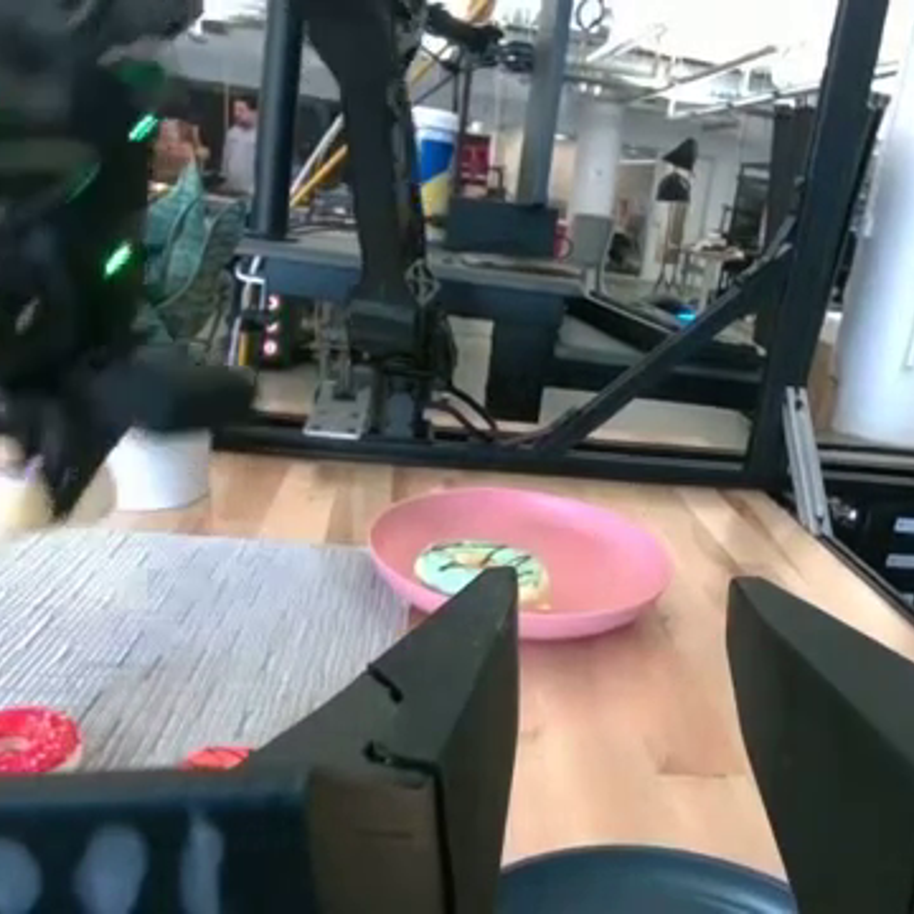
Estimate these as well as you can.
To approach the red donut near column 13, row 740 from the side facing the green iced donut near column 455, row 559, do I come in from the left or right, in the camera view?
right
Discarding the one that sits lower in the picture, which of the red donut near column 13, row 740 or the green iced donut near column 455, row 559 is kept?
the green iced donut
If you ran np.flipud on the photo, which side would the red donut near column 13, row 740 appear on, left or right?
left
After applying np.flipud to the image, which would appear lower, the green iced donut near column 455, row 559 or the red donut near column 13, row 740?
the green iced donut
